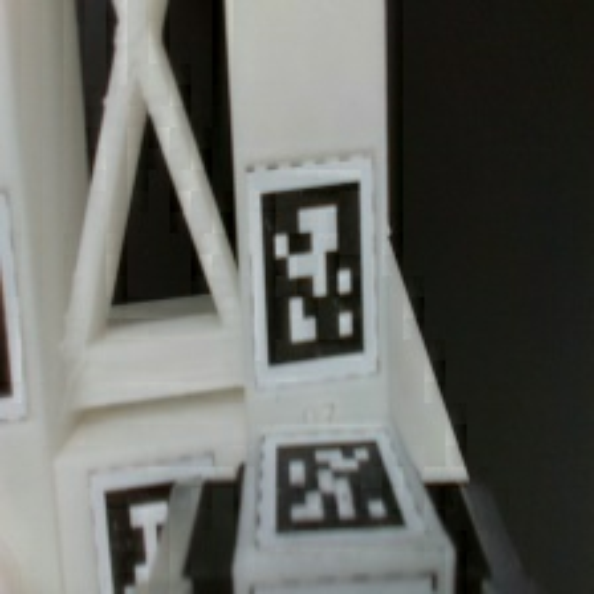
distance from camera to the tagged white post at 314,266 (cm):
8.6
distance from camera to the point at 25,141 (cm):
8.1
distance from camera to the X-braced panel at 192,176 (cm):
9.2
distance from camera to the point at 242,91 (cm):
8.3
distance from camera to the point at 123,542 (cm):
9.1
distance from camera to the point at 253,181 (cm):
8.4
